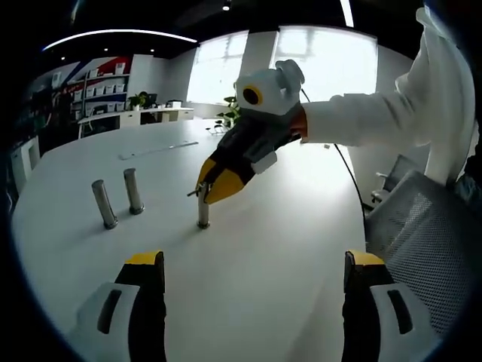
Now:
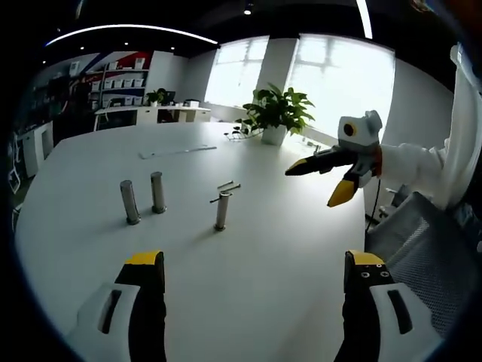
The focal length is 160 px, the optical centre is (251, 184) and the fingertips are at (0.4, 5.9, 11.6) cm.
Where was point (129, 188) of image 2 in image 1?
[101, 188]
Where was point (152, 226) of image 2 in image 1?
[131, 228]
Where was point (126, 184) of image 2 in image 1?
[98, 184]
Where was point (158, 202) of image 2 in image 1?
[134, 202]
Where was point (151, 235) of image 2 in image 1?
[131, 238]
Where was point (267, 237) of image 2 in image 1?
[256, 231]
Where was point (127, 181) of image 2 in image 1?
[99, 181]
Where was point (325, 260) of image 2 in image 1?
[323, 250]
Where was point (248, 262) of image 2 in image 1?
[237, 260]
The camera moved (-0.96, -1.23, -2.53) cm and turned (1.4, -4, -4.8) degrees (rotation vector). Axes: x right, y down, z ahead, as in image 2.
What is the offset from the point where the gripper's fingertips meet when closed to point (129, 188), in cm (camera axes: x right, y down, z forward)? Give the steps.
Match in image 1: (101, 188)
Lens distortion: too large to triangulate
Estimated depth: about 16.6 cm
Right of the camera: about -16.1 cm
Down from the camera: about 0.6 cm
Offset = (right, down, depth) - fingertips = (-16.1, 0.6, 16.6) - (0.4, 5.9, 11.6) = (-16.5, -5.3, 5.0) cm
Between the fingers? no
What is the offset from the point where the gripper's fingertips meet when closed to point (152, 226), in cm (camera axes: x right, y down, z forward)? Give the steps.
Match in image 1: (131, 228)
Lens distortion: too large to triangulate
Estimated depth: about 19.7 cm
Right of the camera: about -14.5 cm
Down from the camera: about 6.2 cm
Offset = (right, down, depth) - fingertips = (-14.5, 6.2, 19.7) - (0.4, 5.9, 11.6) = (-14.9, 0.3, 8.1) cm
Between the fingers? no
